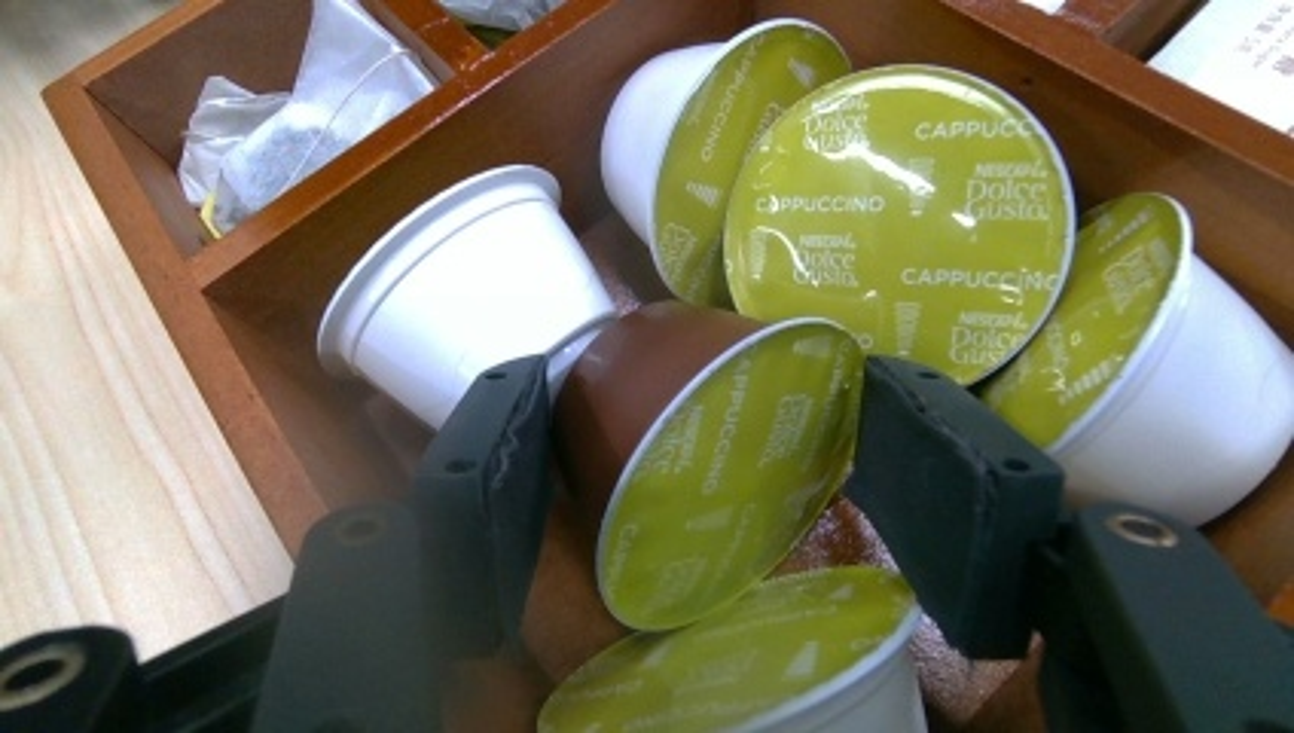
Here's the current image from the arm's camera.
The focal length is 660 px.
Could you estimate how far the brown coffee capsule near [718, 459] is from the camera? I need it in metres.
0.079 metres
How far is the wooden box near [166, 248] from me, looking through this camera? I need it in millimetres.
107 millimetres
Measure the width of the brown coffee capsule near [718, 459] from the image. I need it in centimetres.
3.8 centimetres
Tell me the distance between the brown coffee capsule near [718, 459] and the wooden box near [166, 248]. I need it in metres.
0.096 metres
